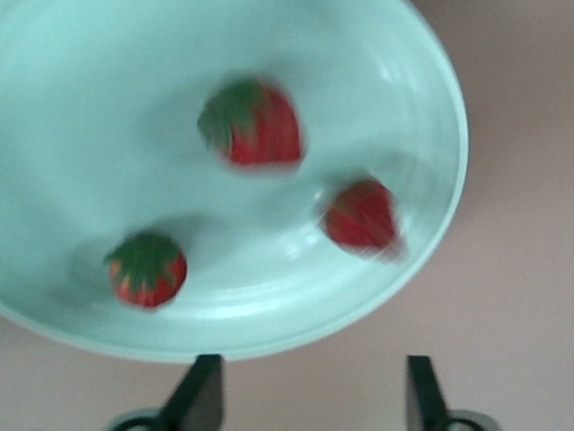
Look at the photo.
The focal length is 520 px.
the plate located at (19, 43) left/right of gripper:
Left.
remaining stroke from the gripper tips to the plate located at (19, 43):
0.006 m.
